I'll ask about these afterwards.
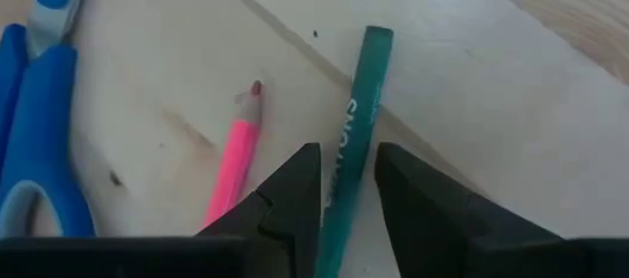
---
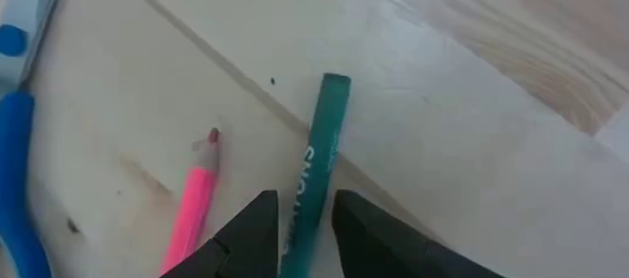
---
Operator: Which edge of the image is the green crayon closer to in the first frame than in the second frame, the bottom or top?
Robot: Top.
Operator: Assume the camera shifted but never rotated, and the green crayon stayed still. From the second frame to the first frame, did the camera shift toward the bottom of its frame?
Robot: Yes.
